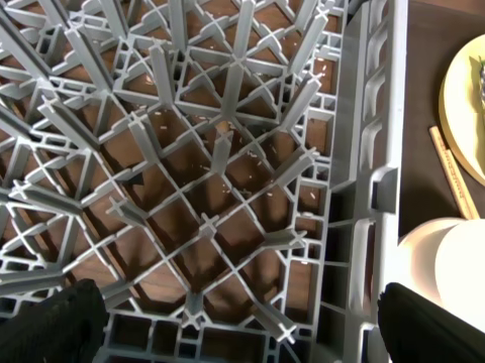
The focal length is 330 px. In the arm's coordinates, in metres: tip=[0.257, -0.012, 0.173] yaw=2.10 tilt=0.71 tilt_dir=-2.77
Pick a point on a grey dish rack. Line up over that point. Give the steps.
Grey dish rack: pixel (217, 151)
Where the gripper would land: (209, 275)
Error right in the picture ≈ 0.000 m
Error up in the picture ≈ 0.085 m
Picture right, in the arm's axes = (cos(yaw), sin(yaw)) = (cos(2.10), sin(2.10)) = (-0.505, 0.863)
Picture up, in the arm's axes = (-sin(yaw), cos(yaw)) = (-0.863, -0.505)
Move = error right · picture right + error up · picture up = 0.000 · (-0.505, 0.863) + 0.085 · (-0.863, -0.505) = (-0.073, -0.043) m
Goal = tip + move = (0.257, -0.012) + (-0.073, -0.043) = (0.184, -0.055) m
Distance to move = √((-0.073)² + (-0.043)²) = 0.085 m
Lined up before moving (within 0.02 m)? 0.085 ≥ 0.02, so no
